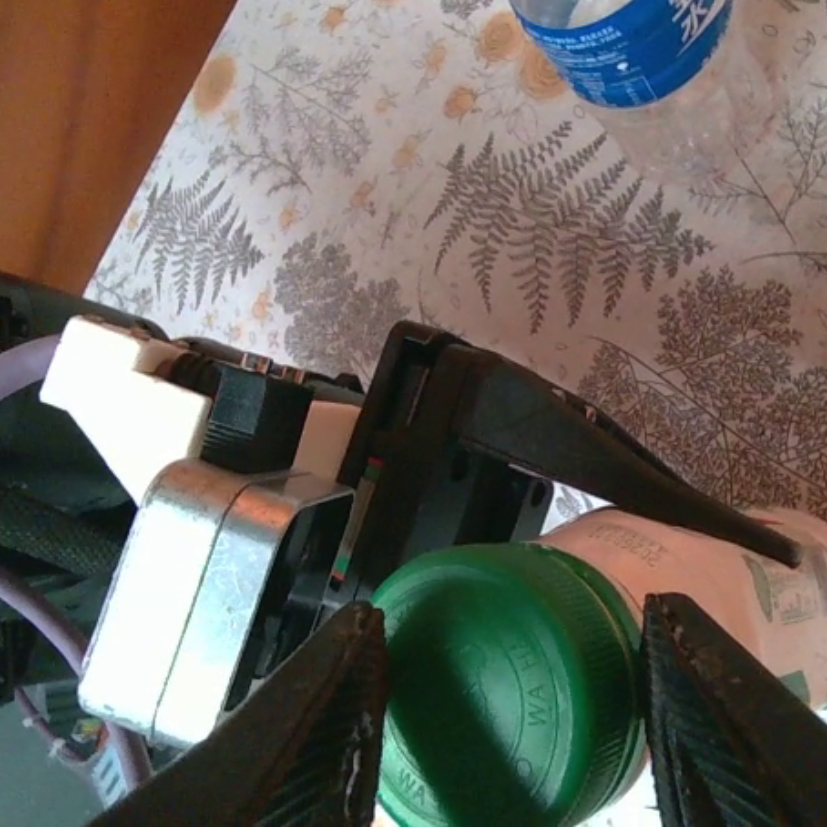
### In an upside-down mirrored copy of this picture, flipped only top to bottom, which half holds the white bottle at column 809, row 618: left or right?
right

### If you packed items into a bag while scanning the picture left to right, would the white bottle at column 809, row 618 go in after the green cap at column 512, row 716?
yes

### If a portrait-mode effect kept the foreground crisp and blurred the background, which of the green cap at column 512, row 716 or the white bottle at column 809, row 618 would end up blurrier?
the white bottle

### If a robot cleared objects in order of distance from the camera, nearest first, would the white bottle at column 809, row 618 be cleared before the green cap at column 512, row 716?
no

